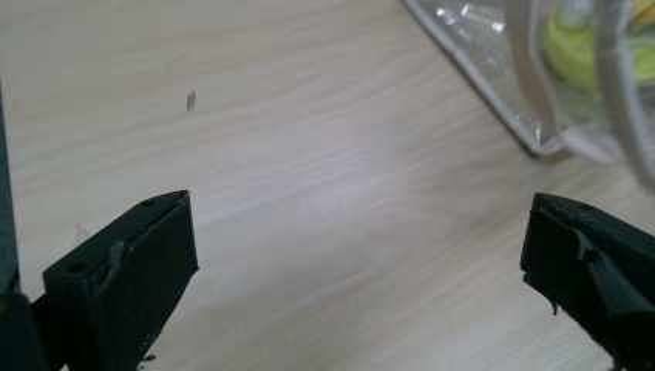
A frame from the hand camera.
- What's the depth of pixel (581, 300) in this frame?
- 7.1 cm
- Which one's further back, the pouch at (541, 70) or pixel (627, 203)?
- pixel (627, 203)
- is pixel (530, 149) closer than 41 cm to the camera
- yes
- Determine whether pixel (570, 54) is positioned at a distance of less than 45 cm from the camera.
- yes
